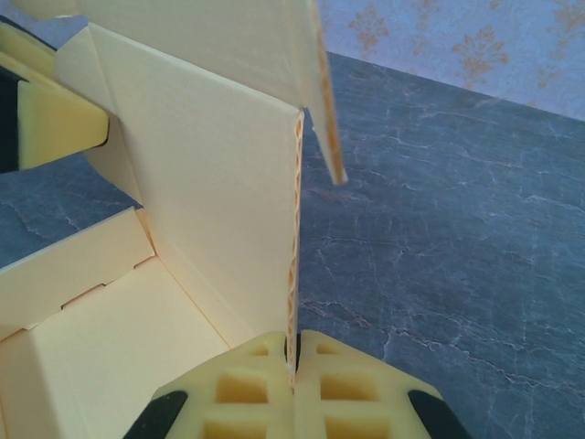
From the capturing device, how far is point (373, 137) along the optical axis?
1.112 ft

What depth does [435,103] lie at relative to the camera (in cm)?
38.5

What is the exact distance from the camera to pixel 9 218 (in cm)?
27.2

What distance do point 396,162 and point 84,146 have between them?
0.237 m

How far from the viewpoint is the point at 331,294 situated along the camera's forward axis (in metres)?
0.216

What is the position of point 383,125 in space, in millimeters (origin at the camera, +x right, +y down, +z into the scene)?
(87, -90, 355)

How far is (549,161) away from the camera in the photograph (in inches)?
12.08

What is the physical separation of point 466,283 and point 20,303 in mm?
257

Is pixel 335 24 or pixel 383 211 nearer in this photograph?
pixel 383 211

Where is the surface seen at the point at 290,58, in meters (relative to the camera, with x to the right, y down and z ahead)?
(-0.001, -0.029, 0.065)

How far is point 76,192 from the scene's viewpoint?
29.2cm

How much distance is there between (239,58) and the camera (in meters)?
0.076

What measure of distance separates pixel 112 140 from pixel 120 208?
0.112 metres

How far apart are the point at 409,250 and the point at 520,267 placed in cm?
6.9

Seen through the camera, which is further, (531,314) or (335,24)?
(335,24)

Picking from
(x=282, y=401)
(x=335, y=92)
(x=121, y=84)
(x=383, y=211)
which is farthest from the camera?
(x=335, y=92)

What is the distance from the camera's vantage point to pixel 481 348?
189 mm

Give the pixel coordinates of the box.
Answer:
(209,183)
